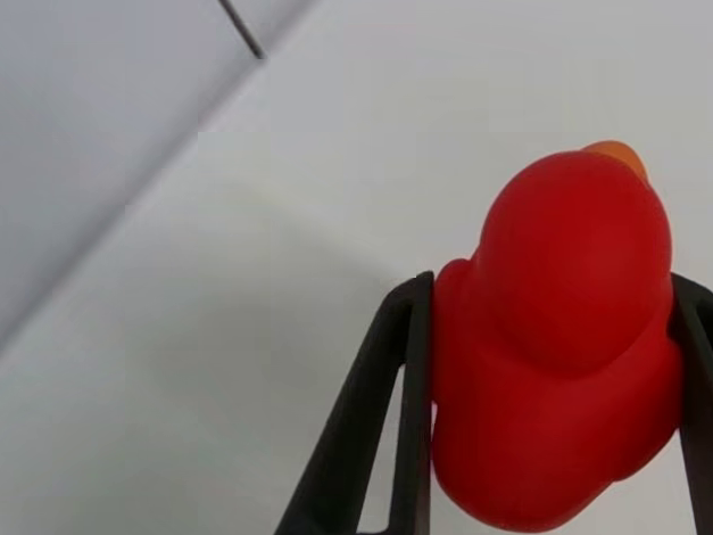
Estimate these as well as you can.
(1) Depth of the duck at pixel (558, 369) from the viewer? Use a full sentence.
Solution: The range from the camera to the duck at pixel (558, 369) is 3.8 inches.
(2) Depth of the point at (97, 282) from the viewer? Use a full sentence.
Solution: The range from the camera to the point at (97, 282) is 12.6 inches.
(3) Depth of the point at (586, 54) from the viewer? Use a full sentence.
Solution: The range from the camera to the point at (586, 54) is 11.5 inches.
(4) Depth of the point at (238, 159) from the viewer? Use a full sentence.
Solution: The range from the camera to the point at (238, 159) is 12.8 inches.
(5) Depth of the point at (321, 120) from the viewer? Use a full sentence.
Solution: The range from the camera to the point at (321, 120) is 12.6 inches.
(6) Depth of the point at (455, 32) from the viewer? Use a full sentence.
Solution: The range from the camera to the point at (455, 32) is 12.5 inches.
